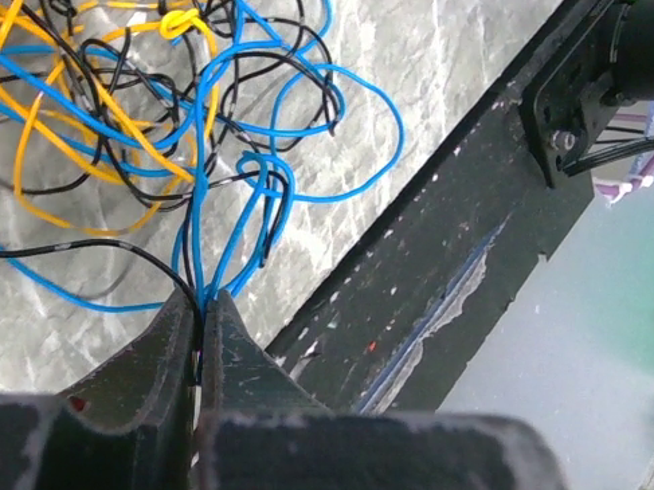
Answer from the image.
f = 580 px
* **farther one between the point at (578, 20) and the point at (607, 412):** the point at (607, 412)
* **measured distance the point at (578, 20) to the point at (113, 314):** 321mm
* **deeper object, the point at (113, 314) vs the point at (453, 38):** the point at (453, 38)
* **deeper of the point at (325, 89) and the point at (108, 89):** the point at (325, 89)
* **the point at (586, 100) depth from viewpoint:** 361mm
